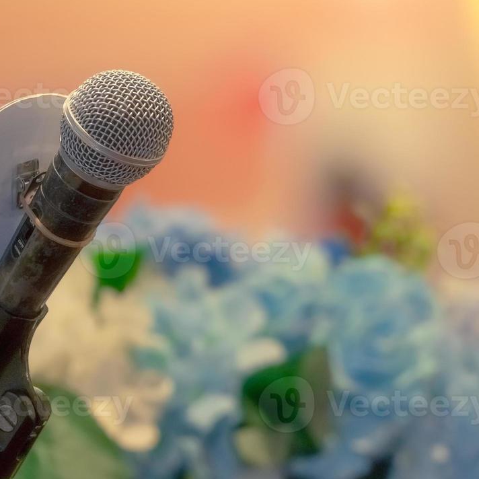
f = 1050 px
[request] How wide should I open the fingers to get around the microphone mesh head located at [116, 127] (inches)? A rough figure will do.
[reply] 2
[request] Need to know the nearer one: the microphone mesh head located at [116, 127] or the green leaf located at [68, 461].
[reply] microphone mesh head
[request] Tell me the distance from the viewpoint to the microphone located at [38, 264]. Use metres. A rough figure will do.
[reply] 0.43
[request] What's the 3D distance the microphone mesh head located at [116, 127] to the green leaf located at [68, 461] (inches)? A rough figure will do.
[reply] 15
